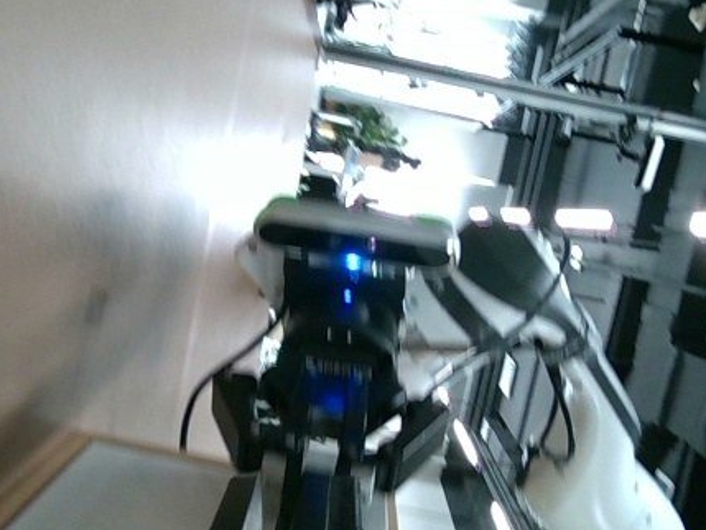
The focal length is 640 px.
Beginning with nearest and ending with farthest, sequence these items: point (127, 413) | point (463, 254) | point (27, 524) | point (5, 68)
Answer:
point (5, 68) → point (27, 524) → point (463, 254) → point (127, 413)

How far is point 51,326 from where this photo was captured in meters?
0.338

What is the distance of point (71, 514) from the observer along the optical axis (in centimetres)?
32.3

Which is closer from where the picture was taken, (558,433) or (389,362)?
(389,362)

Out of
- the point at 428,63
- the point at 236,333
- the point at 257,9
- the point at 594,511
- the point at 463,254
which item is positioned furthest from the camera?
the point at 428,63

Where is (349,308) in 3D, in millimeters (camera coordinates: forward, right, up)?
(363, -2, -25)

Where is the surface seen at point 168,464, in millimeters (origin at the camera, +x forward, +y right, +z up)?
(388, -114, -123)

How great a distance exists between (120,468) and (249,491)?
259mm

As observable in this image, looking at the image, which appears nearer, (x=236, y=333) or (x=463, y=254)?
(x=463, y=254)

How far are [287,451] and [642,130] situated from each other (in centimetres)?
135.5

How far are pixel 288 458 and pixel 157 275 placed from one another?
276 millimetres

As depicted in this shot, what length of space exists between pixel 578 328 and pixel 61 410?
1.243 ft

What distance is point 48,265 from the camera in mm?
322

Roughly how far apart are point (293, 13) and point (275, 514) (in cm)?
89.2

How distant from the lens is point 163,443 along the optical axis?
0.660 m

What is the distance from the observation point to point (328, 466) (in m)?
0.289

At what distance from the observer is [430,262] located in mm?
359

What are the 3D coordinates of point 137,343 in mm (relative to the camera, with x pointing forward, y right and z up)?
(503, -172, -62)

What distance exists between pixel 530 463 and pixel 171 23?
48.9 cm

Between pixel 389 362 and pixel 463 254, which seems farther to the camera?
pixel 463 254

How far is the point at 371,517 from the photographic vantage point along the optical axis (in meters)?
0.313

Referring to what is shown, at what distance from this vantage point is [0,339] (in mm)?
287

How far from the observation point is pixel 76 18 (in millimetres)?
301
